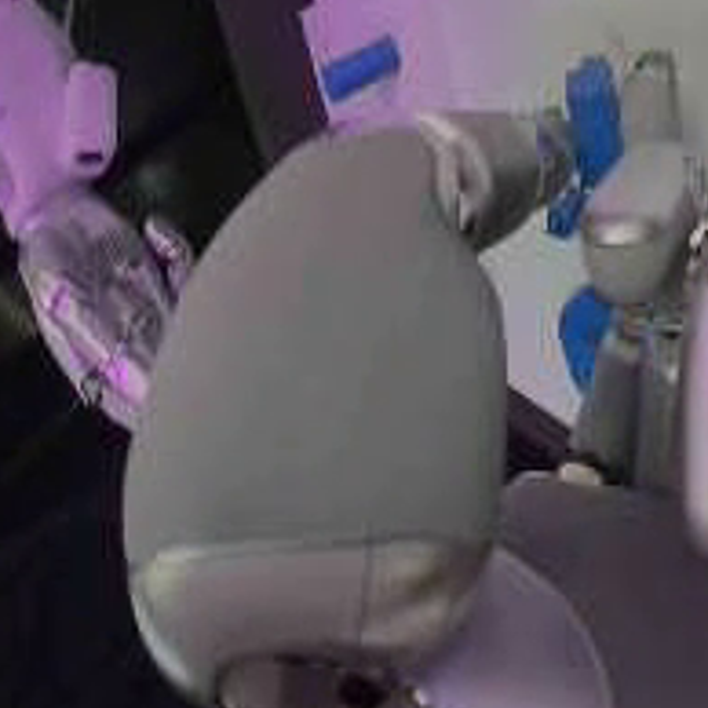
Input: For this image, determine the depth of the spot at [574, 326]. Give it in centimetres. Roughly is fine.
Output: 20 centimeters from the camera.
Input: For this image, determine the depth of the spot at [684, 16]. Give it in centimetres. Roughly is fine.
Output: 10 centimeters from the camera.
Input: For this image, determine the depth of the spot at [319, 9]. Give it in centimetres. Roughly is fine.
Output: 29 centimeters from the camera.
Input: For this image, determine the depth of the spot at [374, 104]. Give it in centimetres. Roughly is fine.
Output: 28 centimeters from the camera.
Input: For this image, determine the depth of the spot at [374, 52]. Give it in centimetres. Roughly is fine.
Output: 22 centimeters from the camera.
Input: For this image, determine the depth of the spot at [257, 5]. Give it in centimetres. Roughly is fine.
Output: 41 centimeters from the camera.
